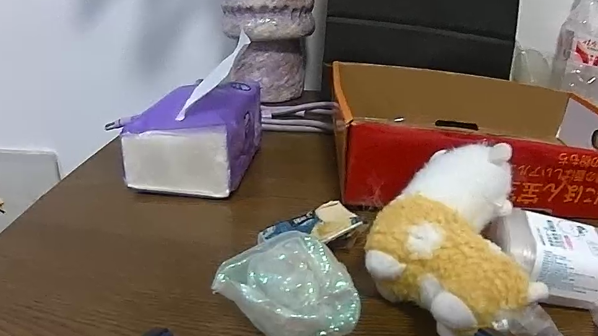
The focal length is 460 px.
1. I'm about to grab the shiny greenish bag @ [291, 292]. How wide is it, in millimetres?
Best guess: 69 mm.
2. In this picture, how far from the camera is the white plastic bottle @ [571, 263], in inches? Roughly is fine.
10 in.
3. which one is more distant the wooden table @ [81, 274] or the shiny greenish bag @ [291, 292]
The wooden table is the more distant one.
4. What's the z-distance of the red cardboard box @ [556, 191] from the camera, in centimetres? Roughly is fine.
About 37 cm from the camera.
